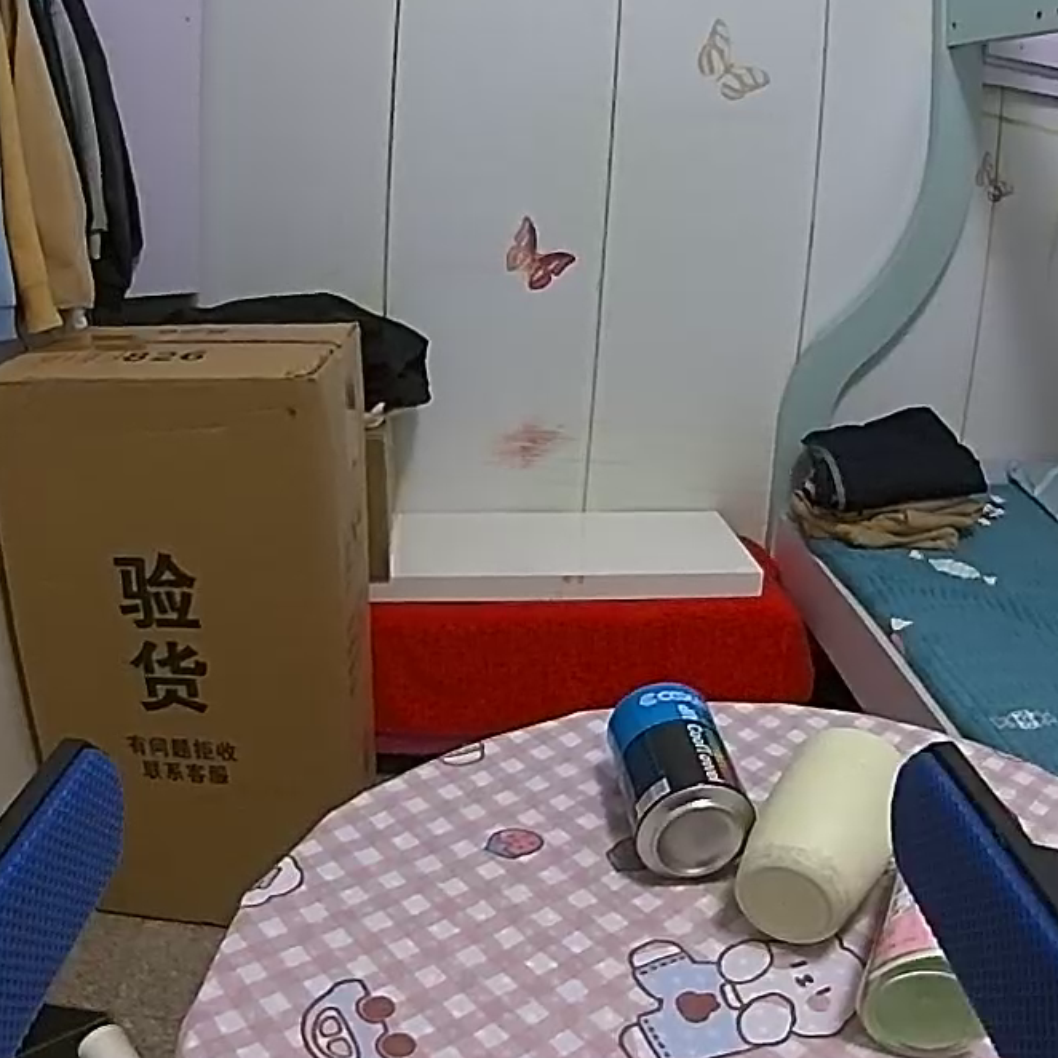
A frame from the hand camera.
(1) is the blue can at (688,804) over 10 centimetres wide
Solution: Nope
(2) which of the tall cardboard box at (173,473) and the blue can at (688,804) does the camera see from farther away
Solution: The tall cardboard box
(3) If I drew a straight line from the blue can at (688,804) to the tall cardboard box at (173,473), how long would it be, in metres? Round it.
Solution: 0.80 metres
